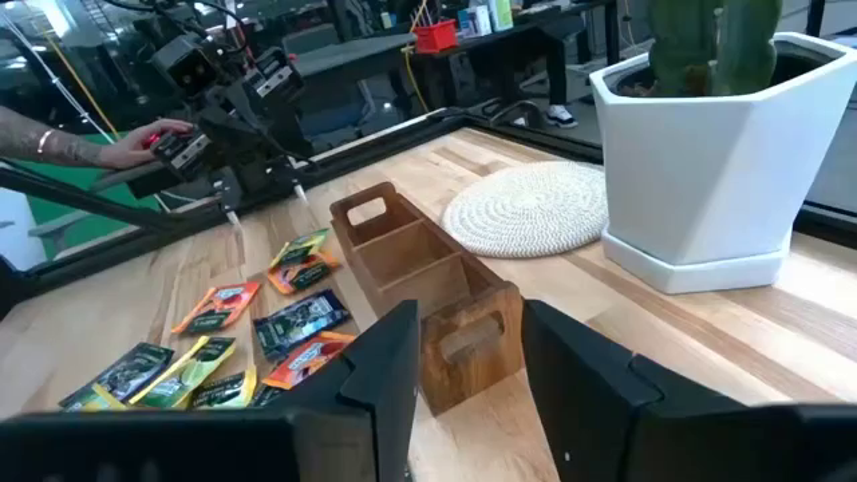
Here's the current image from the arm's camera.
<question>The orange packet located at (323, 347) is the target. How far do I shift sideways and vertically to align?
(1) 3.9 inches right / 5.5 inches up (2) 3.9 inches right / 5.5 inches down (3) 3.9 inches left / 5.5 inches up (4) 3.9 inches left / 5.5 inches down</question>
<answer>4</answer>
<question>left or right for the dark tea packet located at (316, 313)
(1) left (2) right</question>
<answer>1</answer>
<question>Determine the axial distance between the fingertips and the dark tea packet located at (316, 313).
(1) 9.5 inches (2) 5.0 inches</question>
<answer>1</answer>
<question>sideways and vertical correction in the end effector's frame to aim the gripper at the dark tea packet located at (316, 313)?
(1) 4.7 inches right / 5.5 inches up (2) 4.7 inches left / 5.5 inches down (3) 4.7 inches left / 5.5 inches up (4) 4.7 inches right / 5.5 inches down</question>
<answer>2</answer>
